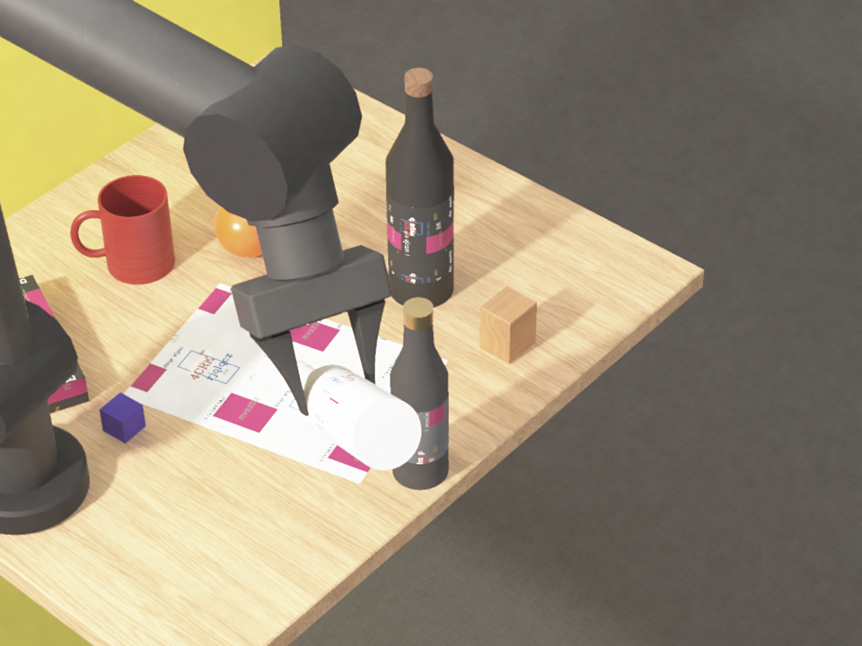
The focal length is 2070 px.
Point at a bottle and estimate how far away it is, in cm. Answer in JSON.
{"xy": [425, 395], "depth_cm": 208.0}
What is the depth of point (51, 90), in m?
2.47
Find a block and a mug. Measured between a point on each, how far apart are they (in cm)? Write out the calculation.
Block: pixel (122, 417), depth: about 220.9 cm
Mug: pixel (132, 230), depth: about 236.1 cm
Offset in the image plane: about 20.7 cm
Depth offset = 236.1 - 220.9 = 15.2 cm
Total distance = sqrt(offset in the image plane^2 + depth offset^2) = sqrt(20.7^2 + 15.2^2) = 25.7 cm
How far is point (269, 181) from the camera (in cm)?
168.0
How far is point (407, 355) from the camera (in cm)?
206.8
